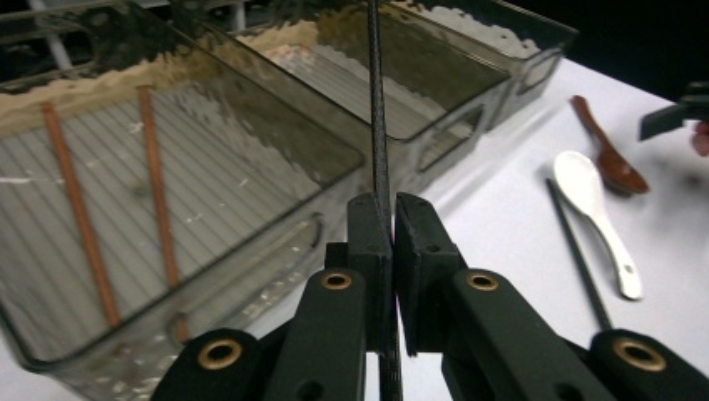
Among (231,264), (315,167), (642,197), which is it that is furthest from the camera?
(642,197)

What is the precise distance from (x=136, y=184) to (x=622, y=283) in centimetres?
34.6

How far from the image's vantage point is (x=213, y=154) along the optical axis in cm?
28.5

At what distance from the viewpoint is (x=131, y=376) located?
137 mm

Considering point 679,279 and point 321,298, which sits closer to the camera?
point 321,298

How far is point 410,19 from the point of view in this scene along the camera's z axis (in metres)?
0.35

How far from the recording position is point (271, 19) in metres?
0.40

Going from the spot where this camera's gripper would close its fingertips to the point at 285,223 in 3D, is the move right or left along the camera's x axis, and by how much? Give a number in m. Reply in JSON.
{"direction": "left", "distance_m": 0.040}

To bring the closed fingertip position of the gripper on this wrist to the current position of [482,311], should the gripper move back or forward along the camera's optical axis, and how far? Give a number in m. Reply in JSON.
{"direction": "back", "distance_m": 0.051}

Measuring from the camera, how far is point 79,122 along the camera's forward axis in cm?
28.9

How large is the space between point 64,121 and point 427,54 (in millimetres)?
315

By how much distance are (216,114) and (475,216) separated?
217mm

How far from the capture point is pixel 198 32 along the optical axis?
29.3 centimetres

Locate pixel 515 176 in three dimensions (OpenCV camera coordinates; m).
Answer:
(0.145, -0.022, 0.326)

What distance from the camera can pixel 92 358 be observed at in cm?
11.4

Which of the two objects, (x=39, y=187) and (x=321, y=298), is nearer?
(x=321, y=298)

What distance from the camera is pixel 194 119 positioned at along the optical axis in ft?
1.02

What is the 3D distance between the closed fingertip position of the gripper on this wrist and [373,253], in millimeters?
36

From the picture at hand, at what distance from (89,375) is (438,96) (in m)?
0.33

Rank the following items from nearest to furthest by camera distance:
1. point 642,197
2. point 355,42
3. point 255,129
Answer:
point 255,129 → point 642,197 → point 355,42

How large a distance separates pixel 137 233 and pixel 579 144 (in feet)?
1.34

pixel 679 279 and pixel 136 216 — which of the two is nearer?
pixel 136 216

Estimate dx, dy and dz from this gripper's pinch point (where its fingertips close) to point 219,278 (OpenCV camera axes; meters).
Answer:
(-0.064, 0.024, 0.032)

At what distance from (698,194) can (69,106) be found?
56.8 cm

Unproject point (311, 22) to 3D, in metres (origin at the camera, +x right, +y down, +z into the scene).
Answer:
(-0.051, -0.212, 0.431)

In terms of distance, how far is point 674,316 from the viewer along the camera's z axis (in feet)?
0.81

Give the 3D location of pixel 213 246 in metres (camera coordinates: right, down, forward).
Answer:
(-0.089, 0.029, 0.229)
